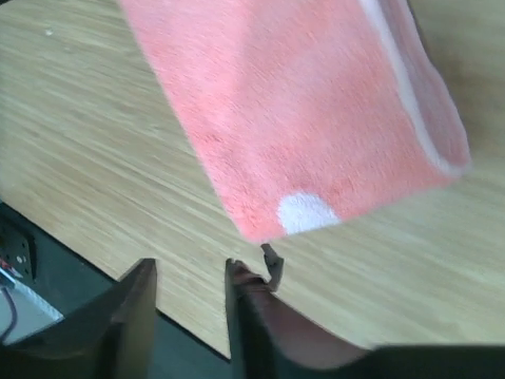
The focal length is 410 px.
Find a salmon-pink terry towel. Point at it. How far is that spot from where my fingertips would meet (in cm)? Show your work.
Where the fingertips would meet: at (189, 263), depth ~ 14.9 cm
Salmon-pink terry towel: at (314, 108), depth ~ 20.2 cm
Ahead = object depth - fingertip depth = 20.2 - 14.9 = 5.3 cm
Right of the fingertips ~ 6.0 cm
Down from the fingertips ~ -7.0 cm
Distance = sqrt(ahead**2 + right**2 + down**2) = sqrt(5.3**2 + 6.0**2 + (-7.0)**2) = 10.6 cm
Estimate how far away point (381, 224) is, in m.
0.223
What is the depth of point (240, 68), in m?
0.218
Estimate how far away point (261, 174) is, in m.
0.235
